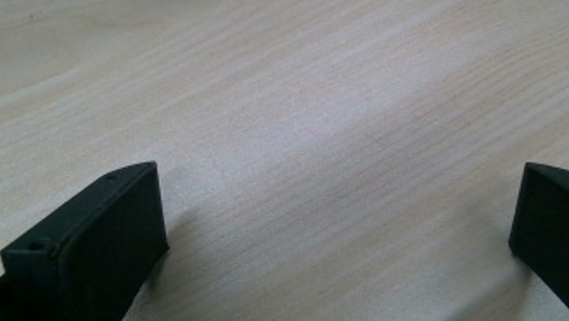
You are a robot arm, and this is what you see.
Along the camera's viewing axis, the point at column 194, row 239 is 10 cm out.
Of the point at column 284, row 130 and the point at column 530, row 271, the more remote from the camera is the point at column 284, row 130.
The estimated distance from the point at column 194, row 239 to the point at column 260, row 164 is 3 cm.
